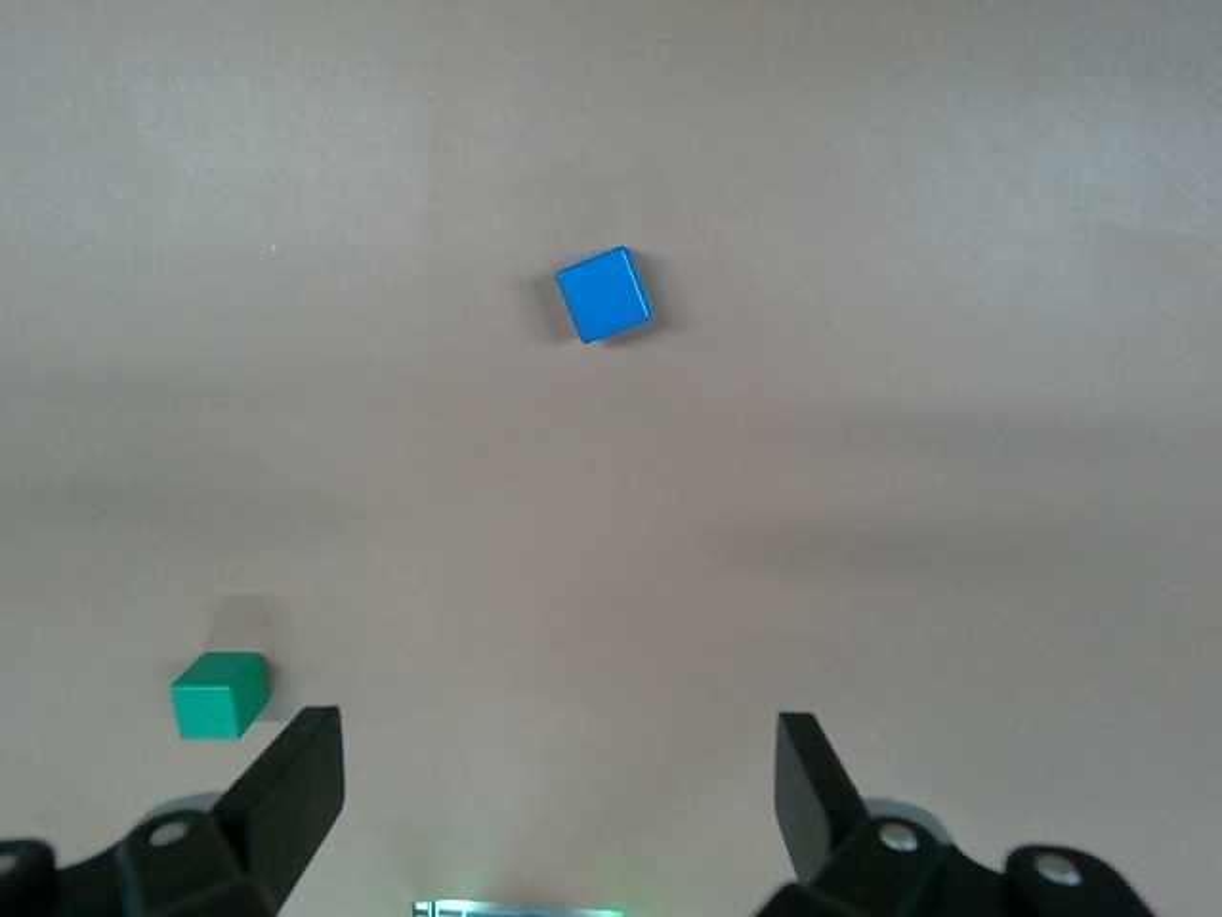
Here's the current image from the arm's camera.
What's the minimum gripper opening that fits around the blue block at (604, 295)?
0.047m.
